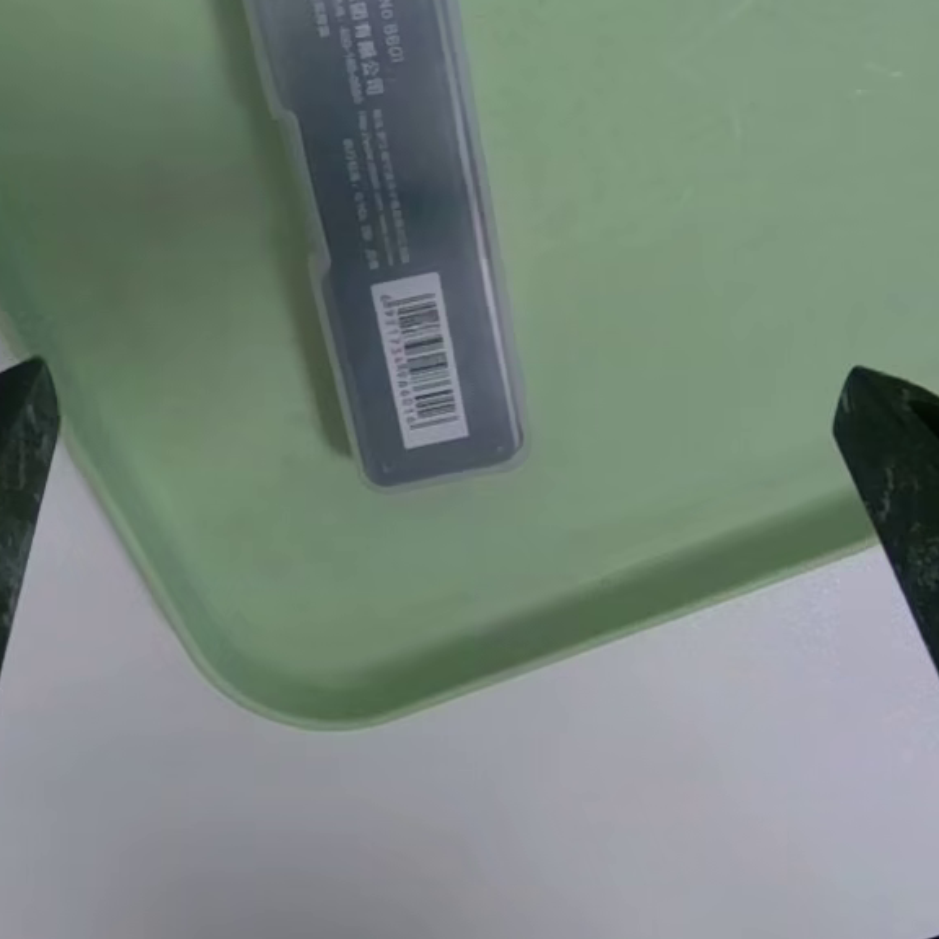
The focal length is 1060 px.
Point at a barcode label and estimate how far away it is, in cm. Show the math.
Position in the image: (409, 300)
Edge pixels: (404, 279), (436, 442)
Size in pixels = √((436 - 404)² + (442 - 279)²) = 166 px
True size ≈ 3.3 cm
Depth = focal length · true size / size in pixels = 1060 · 3.3 / 166 = 21.1 cm
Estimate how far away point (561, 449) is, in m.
0.23
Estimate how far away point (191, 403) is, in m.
0.22
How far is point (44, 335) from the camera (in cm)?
21.4
